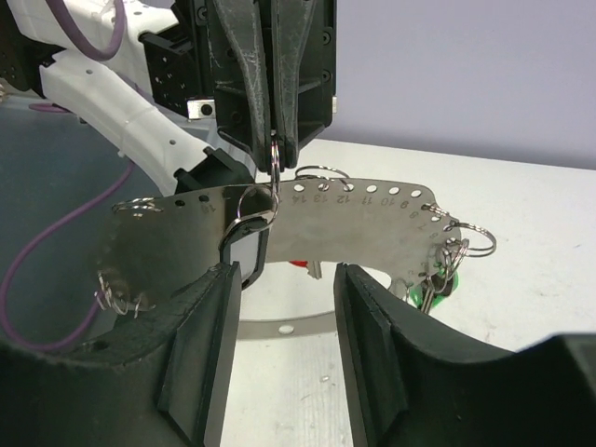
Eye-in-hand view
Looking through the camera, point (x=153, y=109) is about 443 mm away.
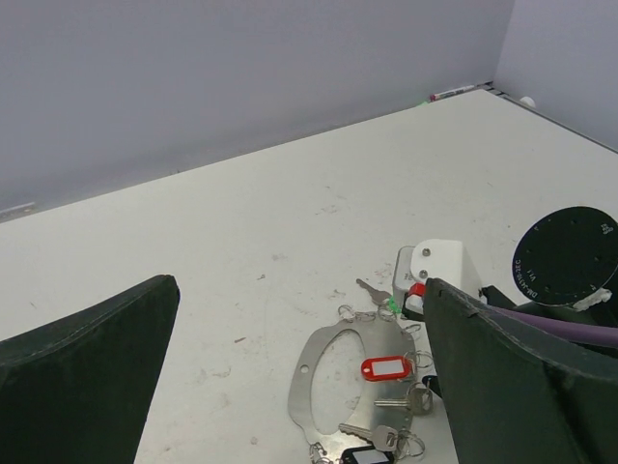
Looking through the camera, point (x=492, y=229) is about 579 mm away.
